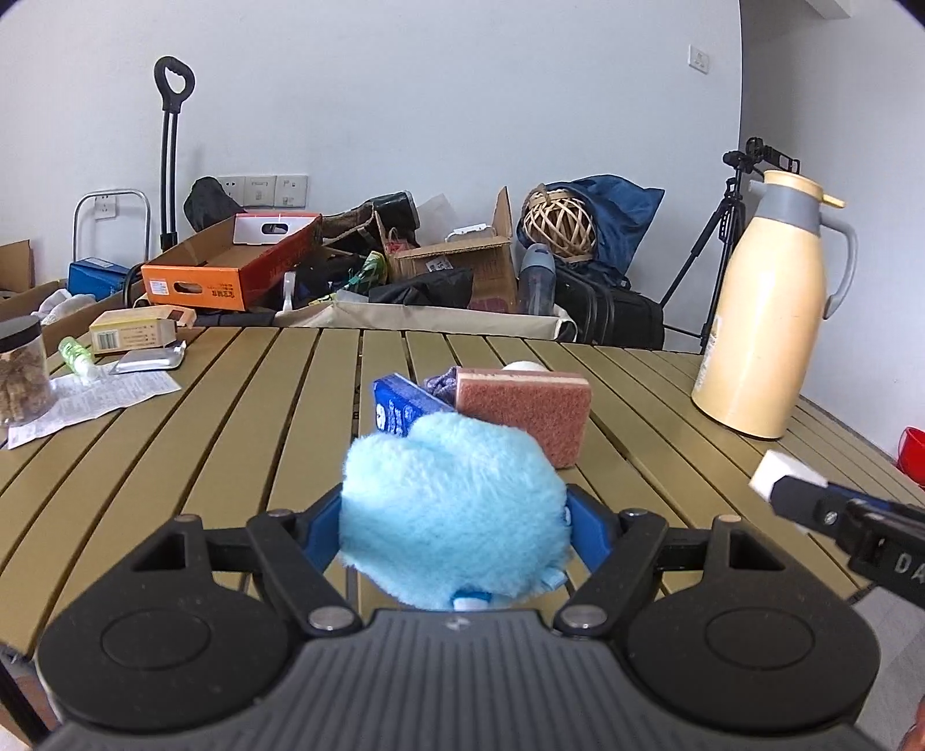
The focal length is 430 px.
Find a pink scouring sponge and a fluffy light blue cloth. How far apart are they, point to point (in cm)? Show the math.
Pink scouring sponge: pixel (524, 411), depth ≈ 30.8 cm
Fluffy light blue cloth: pixel (451, 509), depth ≈ 12.0 cm
Difference across the image ≈ 5.1 cm
Depth difference = 30.8 − 12.0 = 18.8 cm
Straight-line distance = √(difference across the image² + depth difference²) = √(5.1² + 18.8²) = 19.5 cm
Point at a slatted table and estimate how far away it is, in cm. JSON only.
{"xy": [232, 416], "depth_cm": 35.2}
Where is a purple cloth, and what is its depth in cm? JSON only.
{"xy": [443, 385], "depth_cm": 33.8}
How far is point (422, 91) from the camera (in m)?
0.947
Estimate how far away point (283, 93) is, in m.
0.876
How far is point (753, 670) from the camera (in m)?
0.040
